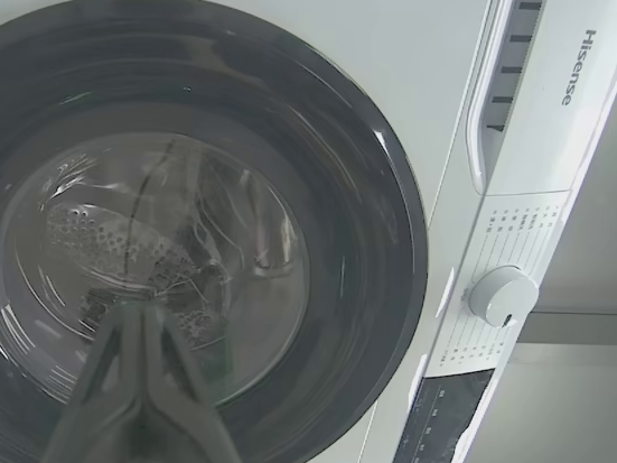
What's the z-distance of pixel (x=85, y=58) from the camera in mm? Number only. 379
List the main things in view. Washing machine, round door, control knob, gripper
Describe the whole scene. A white front-loading washing machine appears tilted in the frame, with its large round dark-rimmed door on the left. Its control panel, with a white knob and a dark display strip, runs along the right side. A blurry gripper reaches in from the bottom edge in front of the door.
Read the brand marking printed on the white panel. The marking reads "Hisense".
